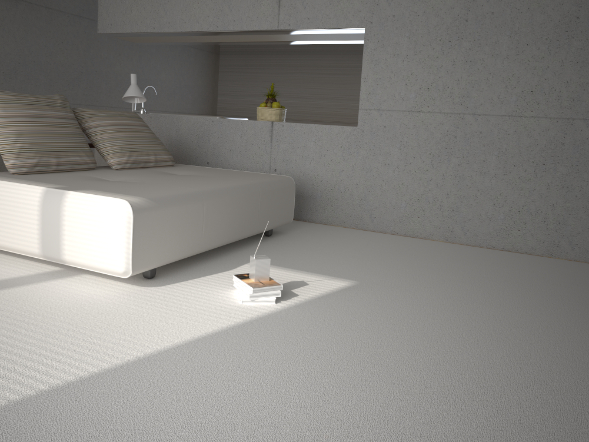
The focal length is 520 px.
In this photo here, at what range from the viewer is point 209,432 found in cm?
170

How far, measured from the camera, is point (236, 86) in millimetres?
10176

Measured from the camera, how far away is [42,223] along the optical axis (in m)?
3.11

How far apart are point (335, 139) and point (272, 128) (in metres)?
0.73

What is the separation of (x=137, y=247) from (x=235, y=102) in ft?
25.4

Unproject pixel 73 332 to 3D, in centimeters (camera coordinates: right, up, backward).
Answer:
(-99, -50, -238)

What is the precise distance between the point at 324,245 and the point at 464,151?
156 centimetres

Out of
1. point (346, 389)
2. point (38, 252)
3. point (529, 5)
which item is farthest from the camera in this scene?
point (529, 5)

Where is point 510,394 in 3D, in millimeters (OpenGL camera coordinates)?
(839, -668, -2082)

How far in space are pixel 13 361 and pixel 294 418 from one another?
113 cm

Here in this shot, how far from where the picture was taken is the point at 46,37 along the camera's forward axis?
21.8 ft

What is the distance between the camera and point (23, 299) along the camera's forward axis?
8.98ft

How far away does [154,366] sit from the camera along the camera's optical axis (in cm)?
211

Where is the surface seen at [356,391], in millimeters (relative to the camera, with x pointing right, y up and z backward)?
(236, -640, -2025)

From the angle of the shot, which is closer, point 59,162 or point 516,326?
point 516,326

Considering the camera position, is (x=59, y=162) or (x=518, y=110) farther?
(x=518, y=110)

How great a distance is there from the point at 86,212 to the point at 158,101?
6.29 meters

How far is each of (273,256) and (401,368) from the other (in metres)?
1.82

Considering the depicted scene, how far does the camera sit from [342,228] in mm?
5180

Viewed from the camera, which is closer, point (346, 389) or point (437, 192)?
point (346, 389)

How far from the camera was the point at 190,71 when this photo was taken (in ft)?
31.1

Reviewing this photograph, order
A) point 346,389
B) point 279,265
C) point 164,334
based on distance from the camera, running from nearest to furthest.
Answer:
1. point 346,389
2. point 164,334
3. point 279,265

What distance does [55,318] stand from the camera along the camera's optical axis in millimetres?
2515
